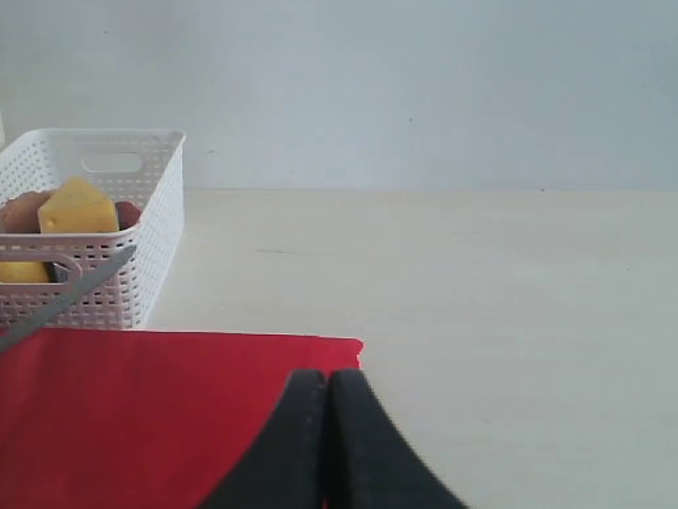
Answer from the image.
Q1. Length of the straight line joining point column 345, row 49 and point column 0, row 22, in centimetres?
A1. 33.3 centimetres.

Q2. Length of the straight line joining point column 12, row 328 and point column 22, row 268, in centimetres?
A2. 4.2 centimetres.

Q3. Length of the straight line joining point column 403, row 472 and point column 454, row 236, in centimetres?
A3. 54.3 centimetres.

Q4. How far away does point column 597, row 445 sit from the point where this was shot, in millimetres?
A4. 391 millimetres.

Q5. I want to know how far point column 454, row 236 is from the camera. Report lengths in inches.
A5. 24.2 inches.

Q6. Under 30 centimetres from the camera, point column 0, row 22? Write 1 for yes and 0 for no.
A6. 0

